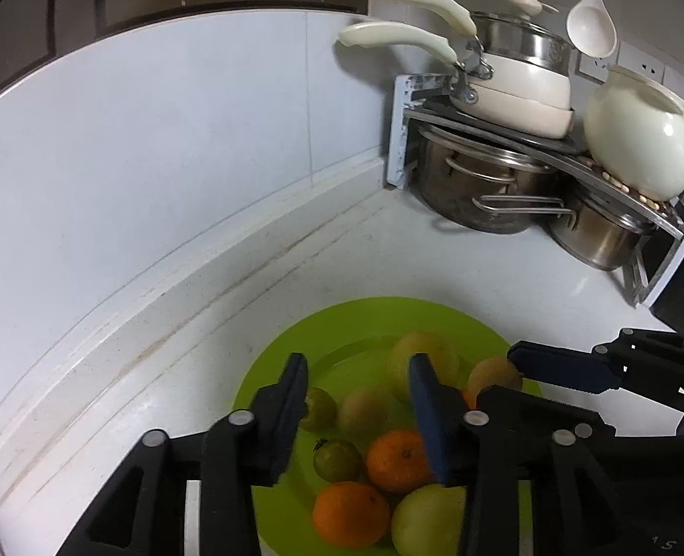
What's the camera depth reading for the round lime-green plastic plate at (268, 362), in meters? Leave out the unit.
0.21
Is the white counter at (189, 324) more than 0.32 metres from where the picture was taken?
No
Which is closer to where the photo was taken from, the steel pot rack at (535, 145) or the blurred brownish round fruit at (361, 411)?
blurred brownish round fruit
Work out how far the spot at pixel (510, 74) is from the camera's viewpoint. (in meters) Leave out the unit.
0.24
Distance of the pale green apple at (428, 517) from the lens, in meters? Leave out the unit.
0.10
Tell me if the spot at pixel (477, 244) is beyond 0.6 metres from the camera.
No
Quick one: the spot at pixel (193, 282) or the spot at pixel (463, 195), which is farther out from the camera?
spot at pixel (463, 195)
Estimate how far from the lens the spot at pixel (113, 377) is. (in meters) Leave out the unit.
0.20
